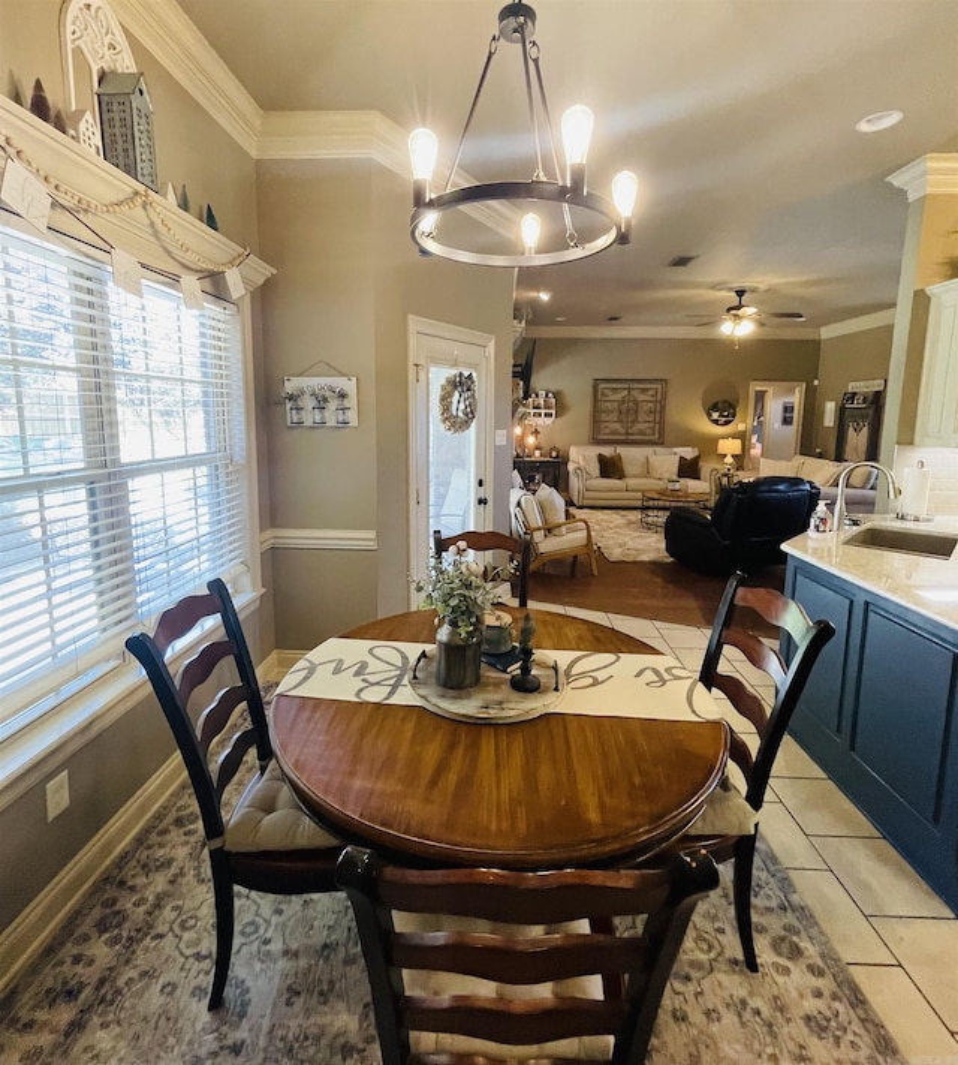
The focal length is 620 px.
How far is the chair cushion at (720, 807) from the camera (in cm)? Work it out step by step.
Endpoints: (689, 830), (756, 830)
Actual size ≈ 16.5 cm
Size in the image = 756 − 689 = 67 px
Distance from the camera = focal length × actual size / size in the image = 620 × 16.5 / 67 = 152.7 cm
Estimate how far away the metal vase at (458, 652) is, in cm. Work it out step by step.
Endpoints: (449, 623), (449, 690)
Actual size ≈ 17.5 cm
Size in the image = 690 − 623 = 67 px
Distance from the camera = focal length × actual size / size in the image = 620 × 17.5 / 67 = 161.9 cm
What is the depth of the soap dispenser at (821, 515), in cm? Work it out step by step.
Endpoints: (821, 499), (814, 535)
Actual size ≈ 17.7 cm
Size in the image = √((821 − 814)² + (535 − 499)²) = 37 px
Distance from the camera = focal length × actual size / size in the image = 620 × 17.7 / 37 = 296.6 cm
